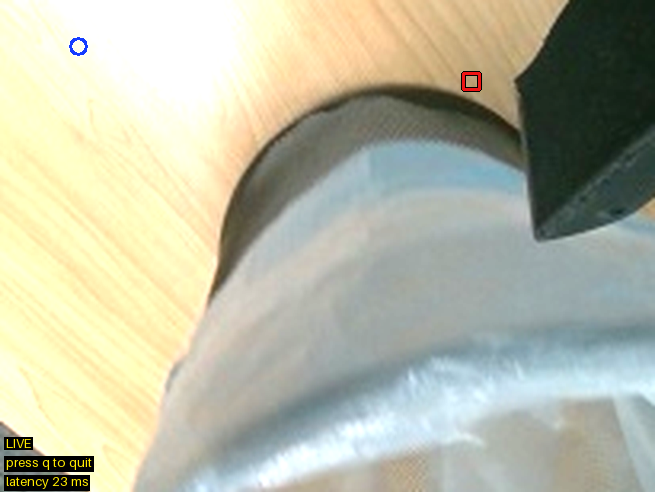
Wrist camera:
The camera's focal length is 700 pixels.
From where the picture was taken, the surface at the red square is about 0.38 m away.
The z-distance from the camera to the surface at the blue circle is 0.36 m.
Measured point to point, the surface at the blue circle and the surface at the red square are 0.21 m apart.
